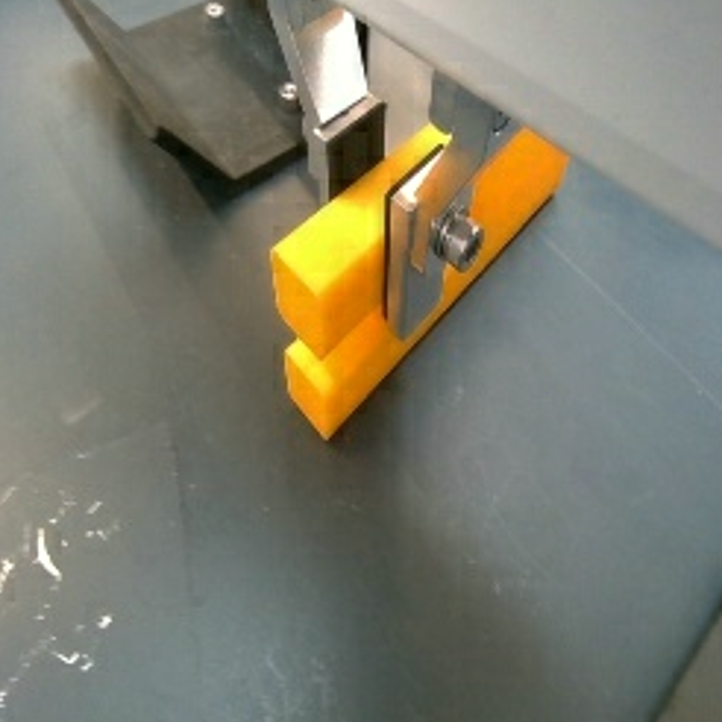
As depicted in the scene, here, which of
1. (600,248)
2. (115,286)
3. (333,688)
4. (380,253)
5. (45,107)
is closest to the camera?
(333,688)

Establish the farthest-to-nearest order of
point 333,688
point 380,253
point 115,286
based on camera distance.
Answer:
point 115,286 > point 380,253 > point 333,688

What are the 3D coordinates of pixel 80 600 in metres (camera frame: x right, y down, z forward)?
(-0.080, 0.052, 0.129)

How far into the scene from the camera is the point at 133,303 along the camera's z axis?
178 millimetres

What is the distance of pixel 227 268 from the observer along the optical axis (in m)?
0.188

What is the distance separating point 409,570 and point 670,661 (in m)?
0.077

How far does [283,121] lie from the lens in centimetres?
22.3

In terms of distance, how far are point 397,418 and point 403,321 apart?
0.085ft

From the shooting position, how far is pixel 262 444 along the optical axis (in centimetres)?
15.4

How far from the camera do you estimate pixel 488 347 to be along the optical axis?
177 mm

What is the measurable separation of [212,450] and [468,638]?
91mm

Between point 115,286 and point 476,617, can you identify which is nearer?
point 476,617

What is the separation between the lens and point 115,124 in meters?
0.226

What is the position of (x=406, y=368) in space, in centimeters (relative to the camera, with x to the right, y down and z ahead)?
(1.7, 0.2, 17.1)

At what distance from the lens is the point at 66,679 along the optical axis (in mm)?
121

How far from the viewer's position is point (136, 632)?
0.127 metres

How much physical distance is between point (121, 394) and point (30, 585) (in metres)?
0.051

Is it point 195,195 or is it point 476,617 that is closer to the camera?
point 476,617

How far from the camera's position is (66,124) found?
0.737 feet

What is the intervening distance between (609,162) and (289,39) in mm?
105

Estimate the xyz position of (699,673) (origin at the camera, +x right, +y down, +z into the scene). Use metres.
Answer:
(0.090, 0.063, 0.121)

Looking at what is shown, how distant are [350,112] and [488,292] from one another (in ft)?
0.259

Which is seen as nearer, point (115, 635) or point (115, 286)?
point (115, 635)
